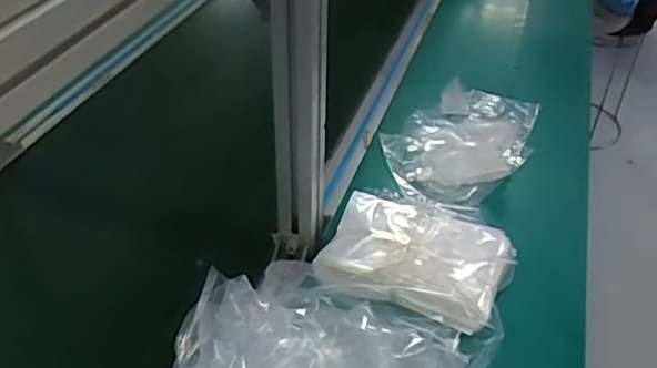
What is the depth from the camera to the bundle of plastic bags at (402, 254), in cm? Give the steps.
Edges: (335, 231), (498, 287)
Actual size across the line of sight ≈ 18.7 cm
Apparent size = √((498 − 335)² + (287 − 231)²) = 172 px
Focal length ≈ 640 px
Distance = focal length × actual size ÷ apparent size = 640 × 18.7 ÷ 172 = 69.6 cm
